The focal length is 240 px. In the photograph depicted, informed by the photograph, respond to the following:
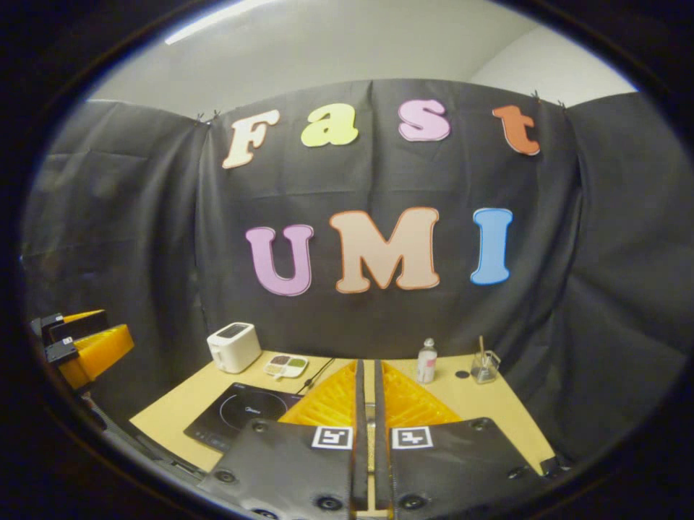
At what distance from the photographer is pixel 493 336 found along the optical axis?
0.76 meters

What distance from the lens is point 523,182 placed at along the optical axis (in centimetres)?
67.9

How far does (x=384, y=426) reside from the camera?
0.07m

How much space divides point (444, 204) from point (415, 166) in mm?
190

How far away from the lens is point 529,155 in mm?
656

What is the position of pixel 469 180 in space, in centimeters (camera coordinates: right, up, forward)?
(44.4, 34.1, 72.4)

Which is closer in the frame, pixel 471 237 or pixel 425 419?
pixel 425 419

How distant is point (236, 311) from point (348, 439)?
1007mm

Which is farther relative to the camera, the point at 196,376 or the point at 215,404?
the point at 196,376

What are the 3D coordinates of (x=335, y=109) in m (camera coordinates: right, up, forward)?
(-0.068, 0.714, 0.779)

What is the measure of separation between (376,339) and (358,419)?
2.707 ft

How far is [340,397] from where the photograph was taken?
9.7 centimetres

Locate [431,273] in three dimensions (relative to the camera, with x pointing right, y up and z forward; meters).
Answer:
(0.297, -0.053, 0.779)

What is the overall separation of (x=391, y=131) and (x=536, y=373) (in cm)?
138.8

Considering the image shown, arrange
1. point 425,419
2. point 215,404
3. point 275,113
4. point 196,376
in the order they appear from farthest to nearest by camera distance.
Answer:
point 275,113 > point 196,376 > point 215,404 > point 425,419

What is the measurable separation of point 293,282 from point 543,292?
1023 millimetres

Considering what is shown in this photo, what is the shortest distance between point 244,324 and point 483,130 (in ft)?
4.45

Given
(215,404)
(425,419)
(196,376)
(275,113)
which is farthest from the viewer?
(275,113)

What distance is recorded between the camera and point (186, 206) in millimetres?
877

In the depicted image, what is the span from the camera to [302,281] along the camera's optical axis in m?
0.85

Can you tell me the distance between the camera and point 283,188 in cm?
83.4

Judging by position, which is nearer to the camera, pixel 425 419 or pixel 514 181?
pixel 425 419

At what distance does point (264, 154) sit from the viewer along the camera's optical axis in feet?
2.76
